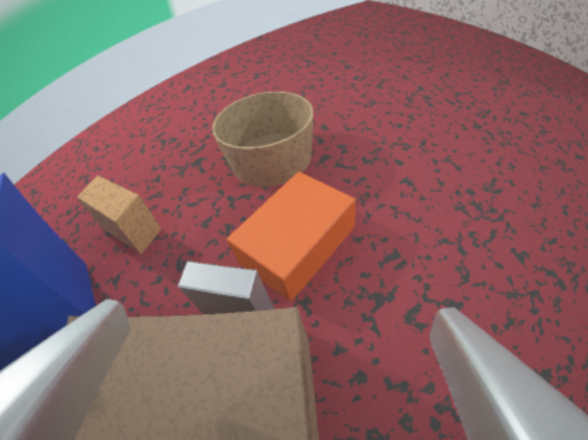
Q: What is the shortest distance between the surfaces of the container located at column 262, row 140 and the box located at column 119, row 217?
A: Approximately 0.069 metres
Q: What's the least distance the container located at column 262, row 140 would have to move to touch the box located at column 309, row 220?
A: Approximately 0.020 metres
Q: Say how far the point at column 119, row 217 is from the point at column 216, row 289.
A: Approximately 0.107 metres
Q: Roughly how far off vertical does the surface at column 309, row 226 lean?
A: Approximately 90 degrees
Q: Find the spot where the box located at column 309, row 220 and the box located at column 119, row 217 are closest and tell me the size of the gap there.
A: Approximately 0.075 metres
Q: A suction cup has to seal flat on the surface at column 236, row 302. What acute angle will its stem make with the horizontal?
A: Approximately 1 degree
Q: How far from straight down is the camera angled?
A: Approximately 39 degrees
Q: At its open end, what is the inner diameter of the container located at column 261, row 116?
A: Approximately 0.076 metres
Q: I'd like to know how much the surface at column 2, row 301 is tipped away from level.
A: Approximately 90 degrees
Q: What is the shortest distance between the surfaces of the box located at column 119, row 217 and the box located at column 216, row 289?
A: Approximately 0.082 metres
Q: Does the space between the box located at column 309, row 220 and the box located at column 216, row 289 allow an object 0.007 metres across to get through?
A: Yes
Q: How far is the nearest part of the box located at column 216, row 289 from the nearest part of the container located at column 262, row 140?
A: Approximately 0.096 metres
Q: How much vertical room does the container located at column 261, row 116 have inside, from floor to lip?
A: Approximately 0.041 metres
